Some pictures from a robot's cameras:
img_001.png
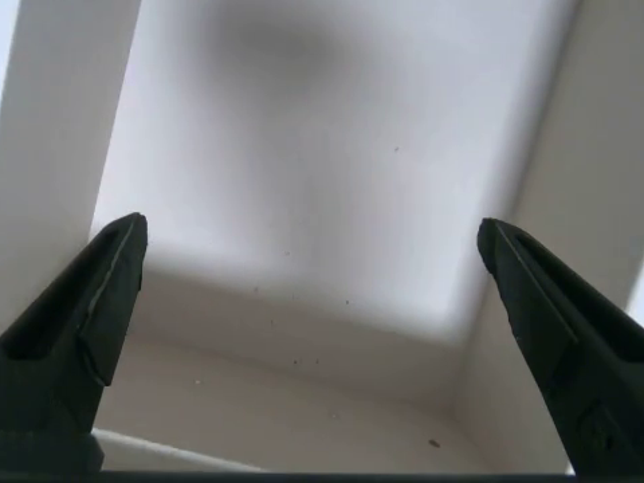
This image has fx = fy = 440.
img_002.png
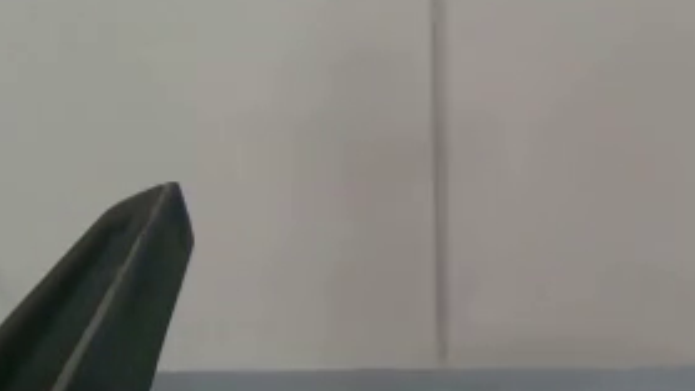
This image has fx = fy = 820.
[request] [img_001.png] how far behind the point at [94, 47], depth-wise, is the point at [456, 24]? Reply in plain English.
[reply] That's about 1.9 inches.
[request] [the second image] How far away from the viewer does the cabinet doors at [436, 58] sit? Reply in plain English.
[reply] It's roughly 21.7 inches from the lens.
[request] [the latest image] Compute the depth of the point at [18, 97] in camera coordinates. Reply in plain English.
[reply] The camera is 23.2 inches from the point at [18, 97].
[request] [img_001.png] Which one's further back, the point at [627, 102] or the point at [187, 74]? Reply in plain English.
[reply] It's the point at [187, 74].
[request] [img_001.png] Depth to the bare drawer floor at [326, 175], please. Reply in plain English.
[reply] The depth is 13.7 inches.
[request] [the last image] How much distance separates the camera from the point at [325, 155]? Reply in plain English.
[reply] Roughly 23.8 inches.
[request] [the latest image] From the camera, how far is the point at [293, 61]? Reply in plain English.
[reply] Somewhere near 22.0 inches.
